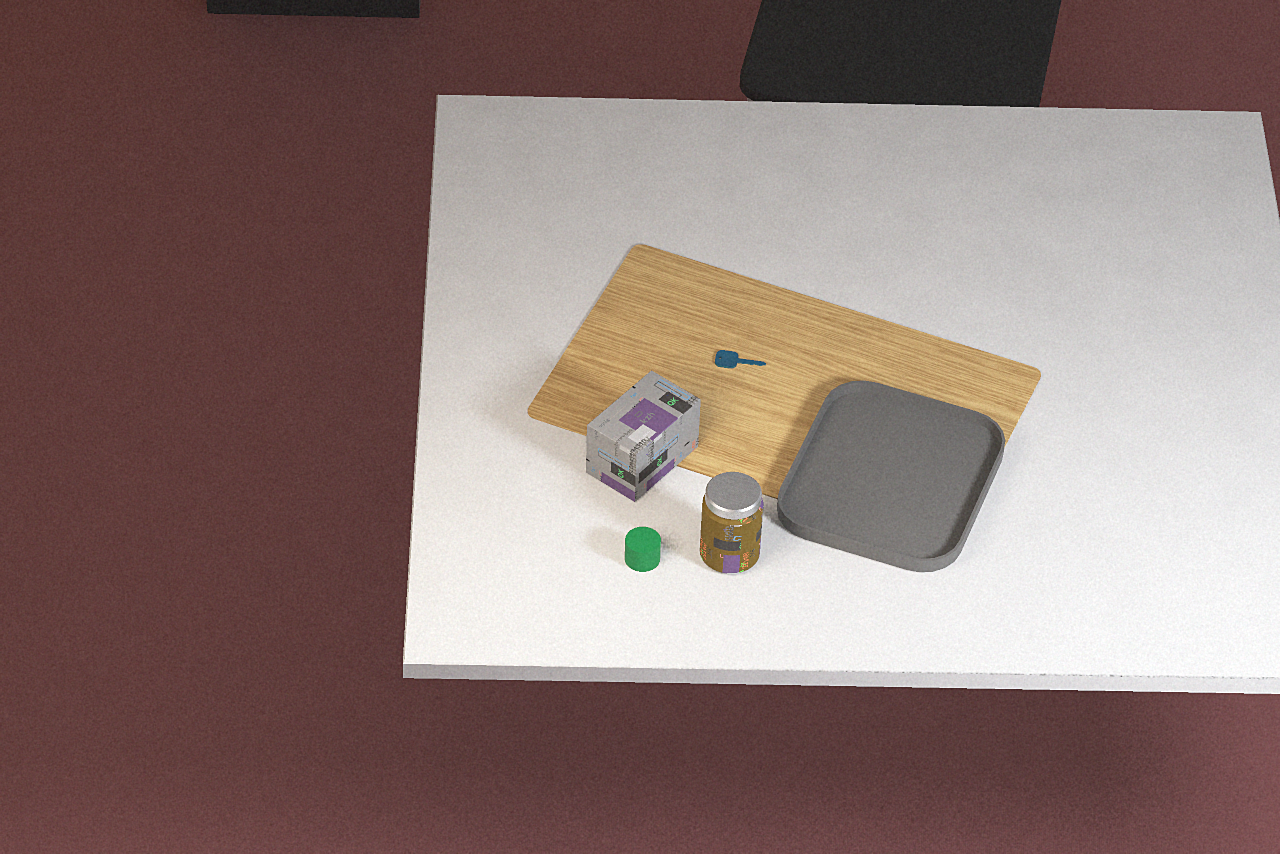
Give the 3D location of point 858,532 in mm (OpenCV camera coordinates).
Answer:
(246, 119, 4209)

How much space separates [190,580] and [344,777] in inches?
17.05

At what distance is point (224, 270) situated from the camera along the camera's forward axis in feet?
19.19

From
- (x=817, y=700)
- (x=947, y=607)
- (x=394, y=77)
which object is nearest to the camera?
(x=947, y=607)

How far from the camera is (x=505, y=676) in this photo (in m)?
4.08

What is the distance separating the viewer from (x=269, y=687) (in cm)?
525.4

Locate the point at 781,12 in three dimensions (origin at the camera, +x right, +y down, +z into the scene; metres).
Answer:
(0.212, -0.621, 5.608)

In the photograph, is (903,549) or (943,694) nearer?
(903,549)

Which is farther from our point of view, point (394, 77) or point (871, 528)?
point (394, 77)

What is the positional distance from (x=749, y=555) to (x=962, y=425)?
34.4 cm

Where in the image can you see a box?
(642, 435)

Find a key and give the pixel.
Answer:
[733,359]

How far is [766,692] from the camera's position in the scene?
207.55 inches

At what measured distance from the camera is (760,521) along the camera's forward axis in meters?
4.13

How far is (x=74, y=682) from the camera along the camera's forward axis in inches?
206.71

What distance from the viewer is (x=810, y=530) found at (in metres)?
4.19

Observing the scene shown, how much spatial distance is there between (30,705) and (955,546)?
161.1 centimetres

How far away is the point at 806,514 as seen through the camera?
4227mm

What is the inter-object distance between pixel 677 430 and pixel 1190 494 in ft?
1.94
